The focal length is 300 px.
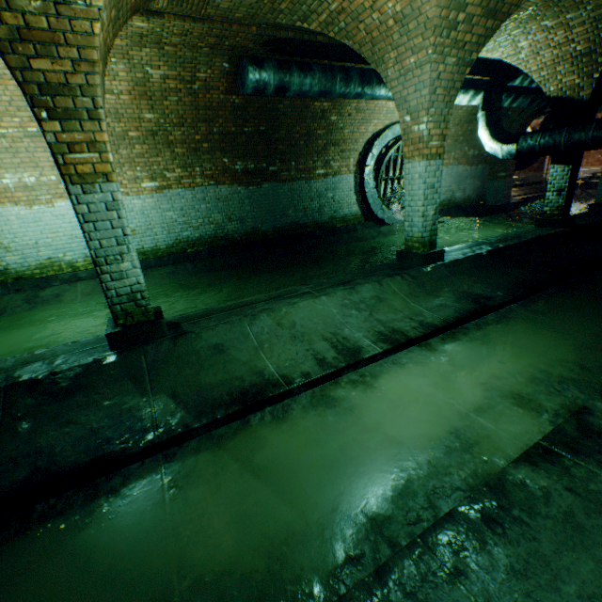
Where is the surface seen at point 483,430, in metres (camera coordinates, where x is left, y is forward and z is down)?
(-1.53, 2.51, 1.08)

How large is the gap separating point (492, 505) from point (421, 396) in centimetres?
120

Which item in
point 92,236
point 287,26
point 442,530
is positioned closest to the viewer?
point 442,530

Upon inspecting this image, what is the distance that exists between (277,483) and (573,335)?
3.99 meters

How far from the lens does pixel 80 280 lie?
7.30m

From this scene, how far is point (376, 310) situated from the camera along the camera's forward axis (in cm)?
449

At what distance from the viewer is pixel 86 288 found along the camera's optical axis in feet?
23.4

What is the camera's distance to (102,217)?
317 cm

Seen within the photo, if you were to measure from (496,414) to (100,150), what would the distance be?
4.50 m

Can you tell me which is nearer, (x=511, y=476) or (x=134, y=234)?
(x=511, y=476)

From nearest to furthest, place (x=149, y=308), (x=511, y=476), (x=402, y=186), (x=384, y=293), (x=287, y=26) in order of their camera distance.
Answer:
(x=511, y=476), (x=149, y=308), (x=384, y=293), (x=287, y=26), (x=402, y=186)

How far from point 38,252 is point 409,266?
815 centimetres

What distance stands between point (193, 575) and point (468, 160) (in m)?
15.3

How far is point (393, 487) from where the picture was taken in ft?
6.94

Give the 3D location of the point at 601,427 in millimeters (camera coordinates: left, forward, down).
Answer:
(-2256, 2260, 950)

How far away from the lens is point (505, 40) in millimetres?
6680

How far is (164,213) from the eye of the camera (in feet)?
25.8

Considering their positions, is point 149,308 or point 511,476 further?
point 149,308

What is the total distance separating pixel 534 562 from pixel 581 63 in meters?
9.26

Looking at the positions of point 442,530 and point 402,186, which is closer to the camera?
point 442,530

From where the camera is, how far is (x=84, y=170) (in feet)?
9.82

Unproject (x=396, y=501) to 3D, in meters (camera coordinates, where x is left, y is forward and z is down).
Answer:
(-0.64, 2.02, 1.35)

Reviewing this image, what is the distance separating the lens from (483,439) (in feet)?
7.95
